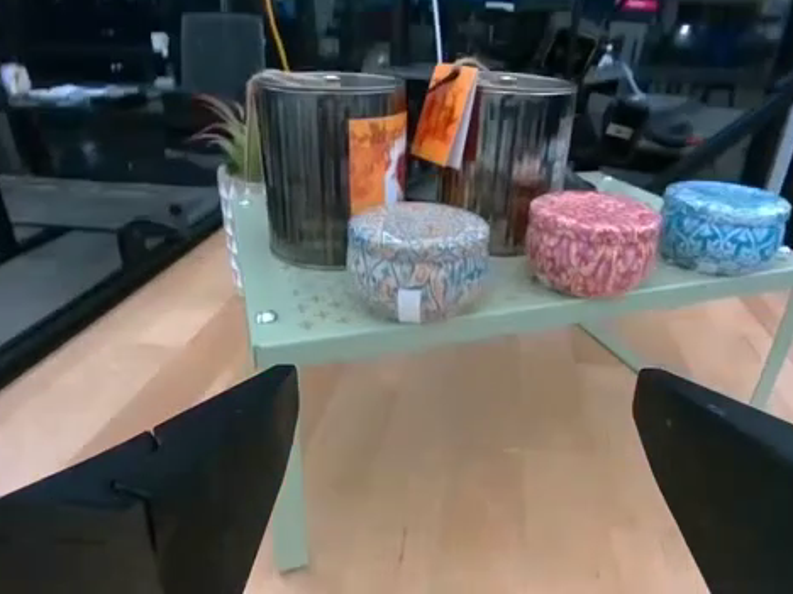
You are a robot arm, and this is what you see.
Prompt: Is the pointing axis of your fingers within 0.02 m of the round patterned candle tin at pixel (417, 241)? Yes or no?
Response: yes

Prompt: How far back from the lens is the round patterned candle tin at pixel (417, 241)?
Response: 0.217 m

